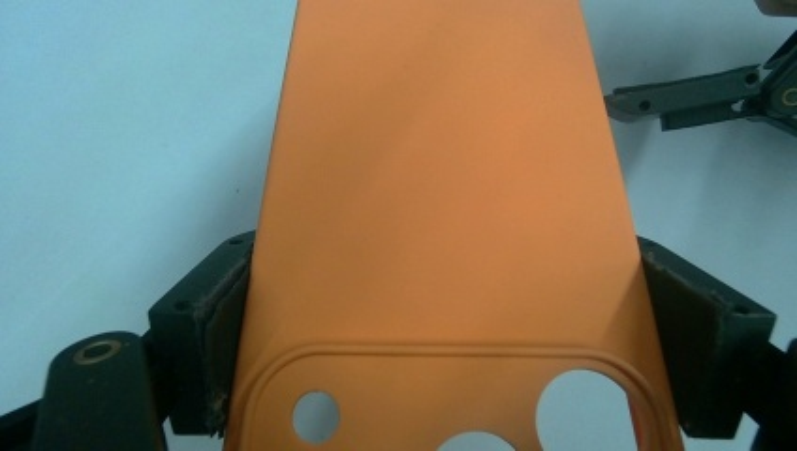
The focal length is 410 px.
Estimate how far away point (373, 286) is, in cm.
7.7
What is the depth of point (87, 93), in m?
0.189
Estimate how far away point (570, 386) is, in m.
0.156
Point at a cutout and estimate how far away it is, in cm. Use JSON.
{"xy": [581, 408], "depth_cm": 15.3}
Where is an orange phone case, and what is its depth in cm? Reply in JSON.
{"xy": [446, 286], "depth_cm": 7.7}
